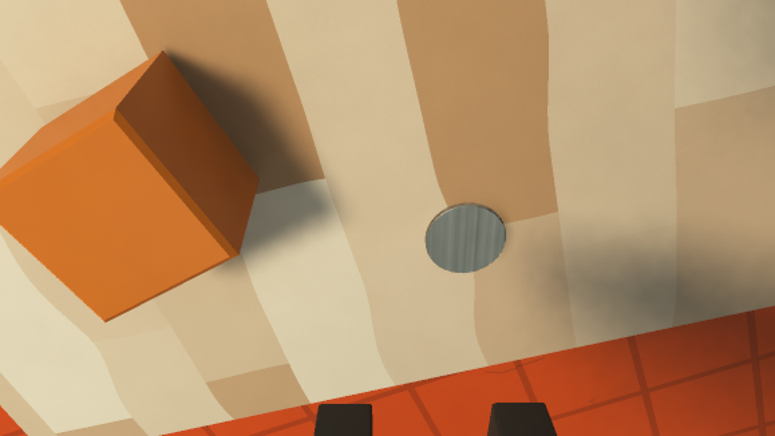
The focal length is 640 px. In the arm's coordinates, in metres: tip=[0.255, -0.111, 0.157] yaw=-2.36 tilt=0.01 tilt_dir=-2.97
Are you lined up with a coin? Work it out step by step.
Coin: pixel (465, 237)
Spot straight below the gripper: (399, 171)
Gap right in the picture ≈ 0.020 m
Gap up in the picture ≈ -0.020 m
Picture right, in the arm's axes = (cos(yaw), sin(yaw)) = (cos(-2.36), sin(-2.36)) = (-0.710, -0.704)
Picture up, in the arm's axes = (-sin(yaw), cos(yaw)) = (0.704, -0.710)
Move = gap right * picture right + gap up * picture up = 0.020 * (-0.710, -0.704) + (-0.020) * (0.704, -0.710) = (-0.028, 0.000) m
Target = tip + move = (0.255, -0.111) + (-0.028, 0.000) = (0.227, -0.111) m
Length of the move = sqrt((-0.028)^2 + 0.000^2) = 0.028 m
Lined up (within 0.02 m)? 0.028 >= 0.02, so no
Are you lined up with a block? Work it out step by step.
Block: pixel (127, 191)
Spot straight below the gripper: (399, 171)
Gap right in the picture ≈ -0.059 m
Gap up in the picture ≈ 0.015 m (measured parallel to the ground, though from here the point appears below the landing spot)
Picture right, in the arm's axes = (cos(yaw), sin(yaw)) = (cos(-2.36), sin(-2.36)) = (-0.710, -0.704)
Picture up, in the arm's axes = (-sin(yaw), cos(yaw)) = (0.704, -0.710)
Move = gap right * picture right + gap up * picture up = -0.059 * (-0.710, -0.704) + 0.015 * (0.704, -0.710) = (0.052, 0.031) m
Target = tip + move = (0.255, -0.111) + (0.052, 0.031) = (0.307, -0.080) m
Length of the move = sqrt(0.052^2 + 0.031^2) = 0.061 m
Lined up (within 0.02 m)? 0.061 >= 0.02, so no
